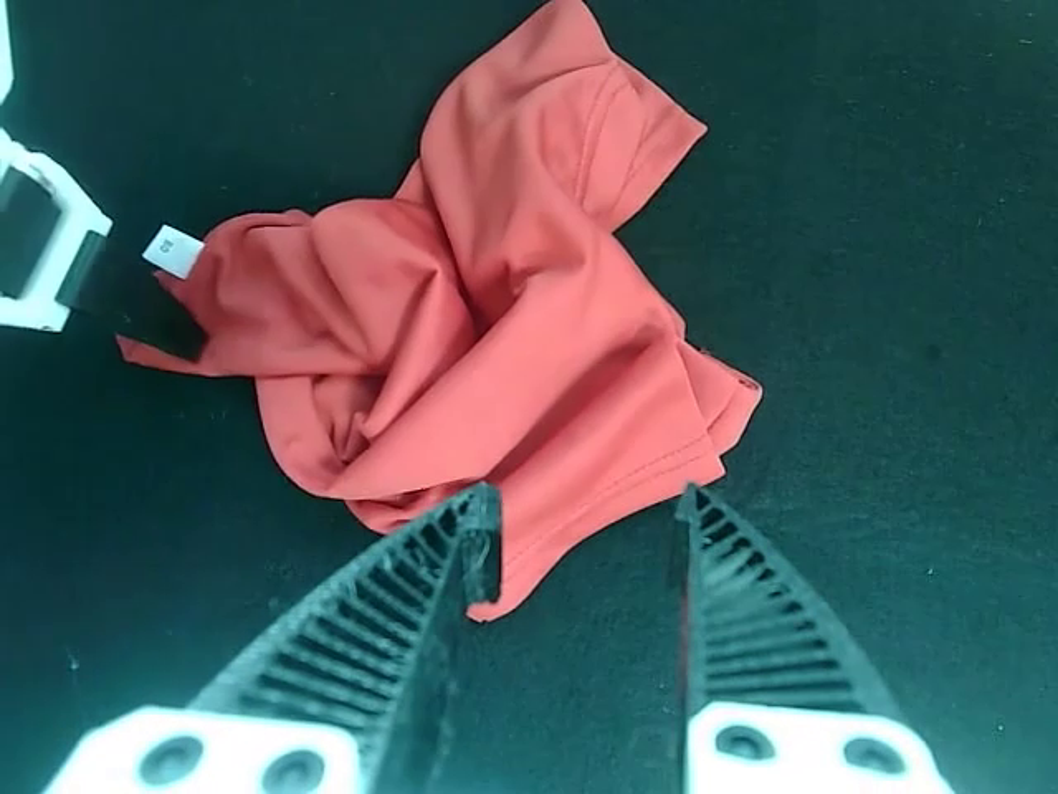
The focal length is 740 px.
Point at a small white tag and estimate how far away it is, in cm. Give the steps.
Pixel: (174, 250)
Endpoints: (152, 241), (194, 262)
Apparent span = √((194 - 152)² + (262 - 241)²) = 47 px
Real span ≈ 1.8 cm
Depth = focal length · real span / apparent span = 740 · 1.8 / 47 = 28.3 cm
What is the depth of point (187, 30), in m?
0.321
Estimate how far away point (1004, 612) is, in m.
0.305
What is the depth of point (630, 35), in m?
0.341
